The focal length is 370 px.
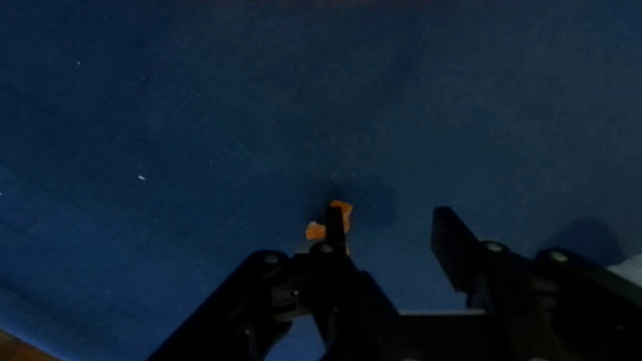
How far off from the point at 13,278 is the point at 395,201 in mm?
195

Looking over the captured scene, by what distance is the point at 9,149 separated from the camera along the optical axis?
16.7 centimetres

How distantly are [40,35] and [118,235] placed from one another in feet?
0.310

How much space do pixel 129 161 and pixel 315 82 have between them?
3.78 inches

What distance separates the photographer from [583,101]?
19.0cm

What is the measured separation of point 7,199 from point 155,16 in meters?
0.111

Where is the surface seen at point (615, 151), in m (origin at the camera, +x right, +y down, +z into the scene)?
(0.158, -0.018, 0.200)

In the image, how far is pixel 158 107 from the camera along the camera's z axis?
170 mm

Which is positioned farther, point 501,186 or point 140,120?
point 501,186

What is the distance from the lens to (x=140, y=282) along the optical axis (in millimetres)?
190

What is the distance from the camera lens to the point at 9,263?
0.180m

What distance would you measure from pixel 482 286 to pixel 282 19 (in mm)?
135

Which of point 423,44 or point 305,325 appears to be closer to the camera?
point 423,44

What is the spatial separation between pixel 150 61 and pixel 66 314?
0.136 m

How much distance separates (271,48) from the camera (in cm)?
16.8

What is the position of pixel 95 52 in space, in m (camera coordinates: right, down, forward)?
(-0.100, -0.057, 0.161)

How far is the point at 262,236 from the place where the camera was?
191 millimetres

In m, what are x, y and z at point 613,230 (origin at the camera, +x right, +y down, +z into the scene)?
(0.167, 0.027, 0.212)

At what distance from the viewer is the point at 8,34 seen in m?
0.155

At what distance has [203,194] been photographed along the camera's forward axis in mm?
182

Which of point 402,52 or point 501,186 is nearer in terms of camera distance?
point 402,52
